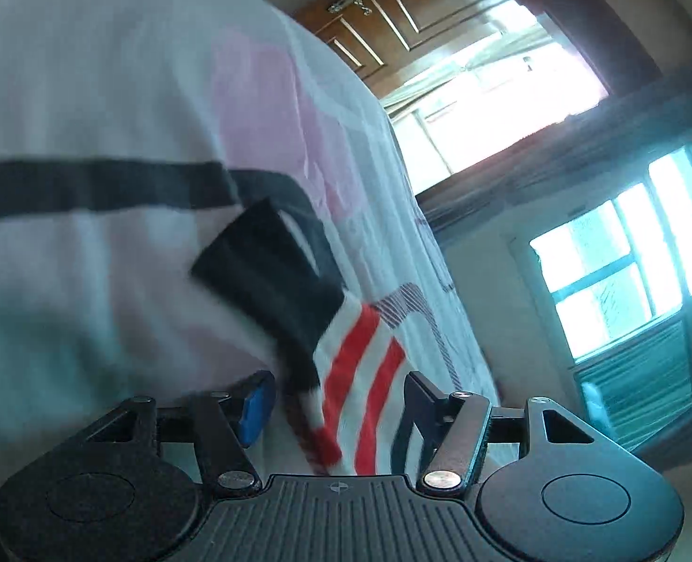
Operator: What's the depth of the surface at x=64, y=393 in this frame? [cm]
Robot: around 6.4 cm
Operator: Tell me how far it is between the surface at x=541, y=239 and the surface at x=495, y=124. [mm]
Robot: around 1812 mm
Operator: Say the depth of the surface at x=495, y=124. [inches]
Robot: around 115.1 in
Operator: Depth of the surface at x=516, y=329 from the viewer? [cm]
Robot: around 172.5 cm
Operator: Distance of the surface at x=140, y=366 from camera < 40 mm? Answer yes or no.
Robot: no
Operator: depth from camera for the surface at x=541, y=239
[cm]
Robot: around 170.1 cm
